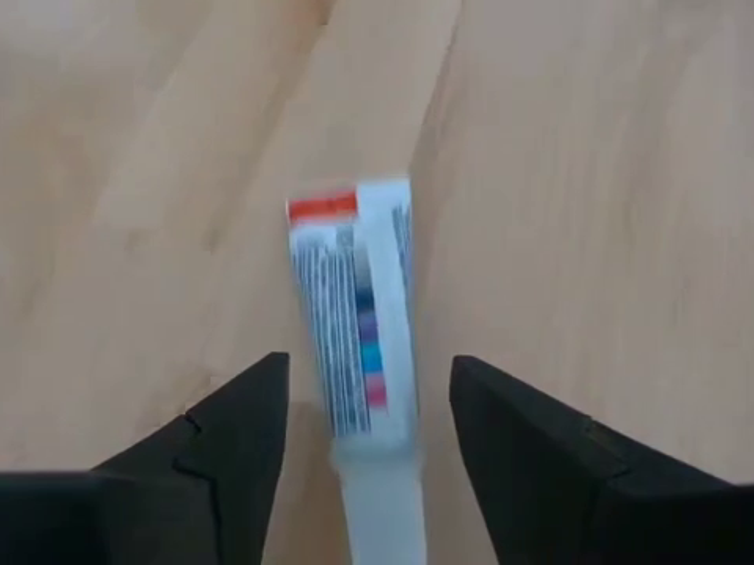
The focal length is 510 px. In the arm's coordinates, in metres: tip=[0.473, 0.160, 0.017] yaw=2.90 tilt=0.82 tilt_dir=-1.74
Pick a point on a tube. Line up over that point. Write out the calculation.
Tube: at (360, 314)
Spot straight below the gripper: (381, 381)
Gap right in the picture: about -0.005 m
Gap up in the picture: about 0.016 m
Picture right, in the arm's axes = (cos(yaw), sin(yaw)) = (cos(2.90), sin(2.90)) = (-0.971, 0.239)
Picture up, in the arm's axes = (-sin(yaw), cos(yaw)) = (-0.239, -0.971)
Move = gap right * picture right + gap up * picture up = -0.005 * (-0.971, 0.239) + 0.016 * (-0.239, -0.971) = (0.001, -0.017) m
Goal = tip + move = (0.473, 0.160) + (0.001, -0.017) = (0.474, 0.143) m
Length of the move = sqrt(0.001^2 + (-0.017)^2) = 0.017 m
Lined up to begin with (within 0.02 m)? 0.017 < 0.02, so yes
